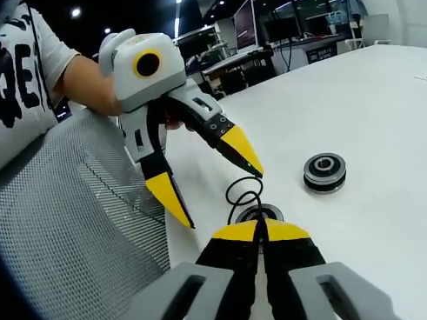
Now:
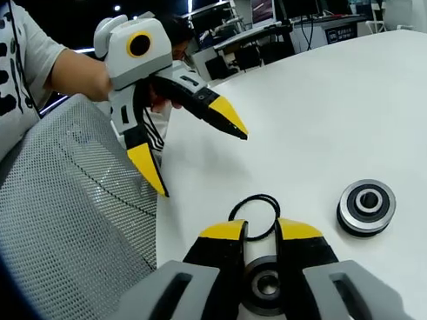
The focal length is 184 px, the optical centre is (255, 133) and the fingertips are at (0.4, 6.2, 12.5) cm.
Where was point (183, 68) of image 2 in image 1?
[197, 88]
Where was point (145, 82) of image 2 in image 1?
[158, 102]
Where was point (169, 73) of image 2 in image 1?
[182, 93]
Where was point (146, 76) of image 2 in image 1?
[158, 96]
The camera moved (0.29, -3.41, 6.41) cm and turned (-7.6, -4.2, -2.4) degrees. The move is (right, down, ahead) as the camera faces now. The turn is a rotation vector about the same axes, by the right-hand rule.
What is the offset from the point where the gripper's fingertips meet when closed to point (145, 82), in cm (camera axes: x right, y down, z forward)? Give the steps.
Same point in image 1: (158, 102)
Lens distortion: too large to triangulate
Depth by eye ≈ 18.2 cm
Right of the camera ≈ -12.8 cm
Down from the camera ≈ -6.0 cm
From the fingertips = (right, down, depth) − fingertips = (-12.8, -6.0, 18.2) − (0.4, 6.2, 12.5) = (-13.2, -12.2, 5.7) cm
If I closed now, would that point be between the fingertips? no
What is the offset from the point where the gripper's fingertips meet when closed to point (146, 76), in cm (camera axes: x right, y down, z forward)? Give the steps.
Same point in image 1: (158, 96)
Lens distortion: too large to triangulate
Depth by eye ≈ 17.2 cm
Right of the camera ≈ -12.1 cm
Down from the camera ≈ -6.4 cm
From the fingertips = (right, down, depth) − fingertips = (-12.1, -6.4, 17.2) − (0.4, 6.2, 12.5) = (-12.5, -12.6, 4.7) cm
If I closed now, would that point be between the fingertips? no
